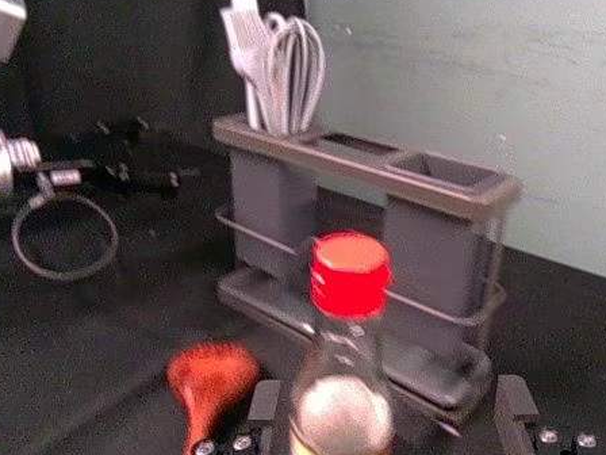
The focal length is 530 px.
I need to know: is the spot at (x=236, y=386) over 71 cm from the camera? Answer yes or no. No.
What is the depth value of the bottle at (x=344, y=415)? Roughly is fine. 22 cm.
Could you work out the distance between the spot at (x=236, y=386) and the bottle at (x=344, y=415)? Roughly is fine. 15 cm.
Which is at a greater distance from the camera, the spot at (x=317, y=117) or the spot at (x=553, y=417)? The spot at (x=317, y=117).
What distance separates the spot at (x=49, y=354) from the camera? Roughly is fine. 43 cm.
what depth is the spot at (x=403, y=324) at
Roughly is fine. 36 cm.
Which lies at a shorter distance from the camera: the spot at (x=60, y=85) or the spot at (x=332, y=161)? The spot at (x=332, y=161).
